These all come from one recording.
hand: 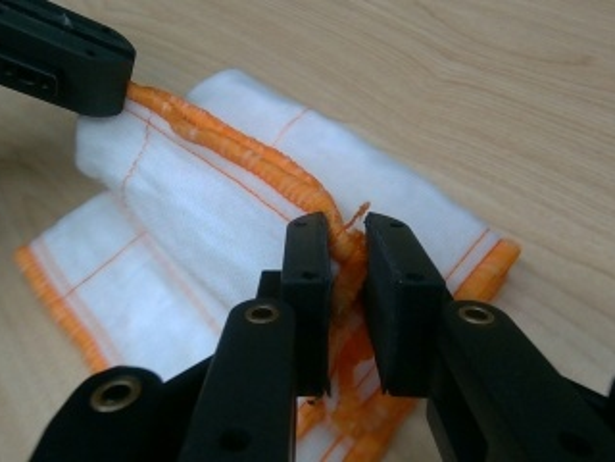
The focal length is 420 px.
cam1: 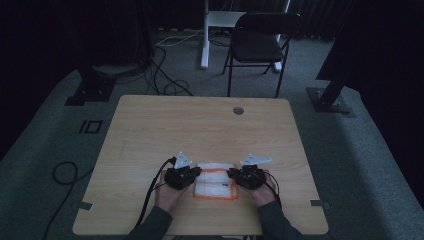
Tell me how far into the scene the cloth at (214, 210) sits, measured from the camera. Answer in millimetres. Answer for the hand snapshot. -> From where the picture was taken, the cloth at (214, 210) is about 125 mm away.
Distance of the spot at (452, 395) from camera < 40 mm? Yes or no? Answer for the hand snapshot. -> no
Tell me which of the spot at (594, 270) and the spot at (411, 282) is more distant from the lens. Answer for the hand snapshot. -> For the spot at (594, 270) versus the spot at (411, 282), the deeper object is the spot at (594, 270).
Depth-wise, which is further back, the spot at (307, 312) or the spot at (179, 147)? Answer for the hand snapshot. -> Between the spot at (307, 312) and the spot at (179, 147), the object deeper in the scene is the spot at (179, 147).
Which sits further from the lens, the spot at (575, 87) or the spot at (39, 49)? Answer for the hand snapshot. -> Of the spot at (39, 49) and the spot at (575, 87), the one farther from the camera is the spot at (575, 87).
